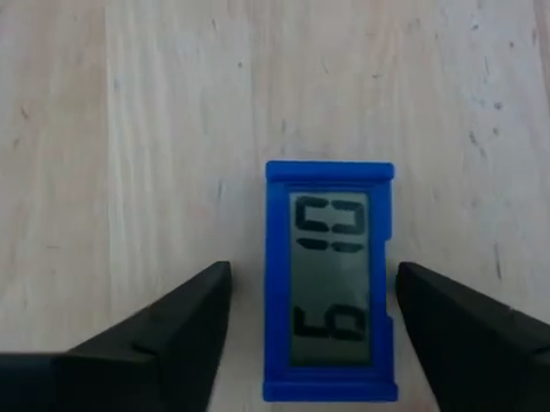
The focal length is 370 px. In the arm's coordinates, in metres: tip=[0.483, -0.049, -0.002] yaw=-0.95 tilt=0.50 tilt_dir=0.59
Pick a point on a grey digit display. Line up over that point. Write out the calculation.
Grey digit display: at (330, 280)
Going straight down, the gripper lands at: (313, 274)
Offset right in the picture ≈ 0.003 m
Offset up in the picture ≈ -0.001 m
Picture right, in the arm's axes = (cos(yaw), sin(yaw)) = (cos(-0.95), sin(-0.95)) = (0.582, -0.813)
Picture up, in the arm's axes = (-sin(yaw), cos(yaw)) = (0.813, 0.582)
Move = offset right × picture right + offset up × picture up = 0.003 × (0.582, -0.813) + (-0.001) × (0.813, 0.582) = (0.001, -0.003) m
Target = tip + move = (0.483, -0.049) + (0.001, -0.003) = (0.484, -0.052) m
Length of the move = √(0.001² + (-0.003)²) = 0.003 m
Lined up before the move (within 0.02 m)? 0.003 < 0.02, so yes
